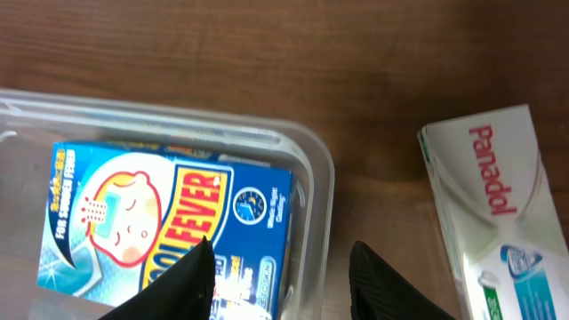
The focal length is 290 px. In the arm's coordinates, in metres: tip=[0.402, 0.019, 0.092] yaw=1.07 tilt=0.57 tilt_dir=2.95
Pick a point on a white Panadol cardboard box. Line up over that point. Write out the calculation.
White Panadol cardboard box: at (507, 248)
Where the gripper would land: (311, 226)
Gap right in the image ~ 0.103 m
Gap up in the image ~ -0.005 m
Image right, in the arm's axes = (cos(yaw), sin(yaw)) = (cos(1.07), sin(1.07)) = (0.480, 0.877)
Image up, in the arm's axes = (-sin(yaw), cos(yaw)) = (-0.877, 0.480)
Move = gap right * image right + gap up * image up = 0.103 * (0.480, 0.877) + (-0.005) * (-0.877, 0.480) = (0.054, 0.088) m
Target = tip + move = (0.402, 0.019) + (0.054, 0.088) = (0.456, 0.107) m
Length of the move = sqrt(0.054**2 + 0.088**2) = 0.103 m
Lined up before moving (within 0.02 m)? 0.103 >= 0.02, so no
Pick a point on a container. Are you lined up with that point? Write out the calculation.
Container: at (44, 119)
Where the gripper would land: (311, 226)
Gap right in the image ~ -0.227 m
Gap up in the image ~ 0.084 m
Image right, in the arm's axes = (cos(yaw), sin(yaw)) = (cos(1.07), sin(1.07)) = (0.480, 0.877)
Image up, in the arm's axes = (-sin(yaw), cos(yaw)) = (-0.877, 0.480)
Move = gap right * image right + gap up * image up = -0.227 * (0.480, 0.877) + 0.084 * (-0.877, 0.480) = (-0.183, -0.159) m
Target = tip + move = (0.402, 0.019) + (-0.183, -0.159) = (0.219, -0.140) m
Length of the move = sqrt((-0.183)**2 + (-0.159)**2) = 0.242 m
Lined up (within 0.02 m)? 0.242 >= 0.02, so no
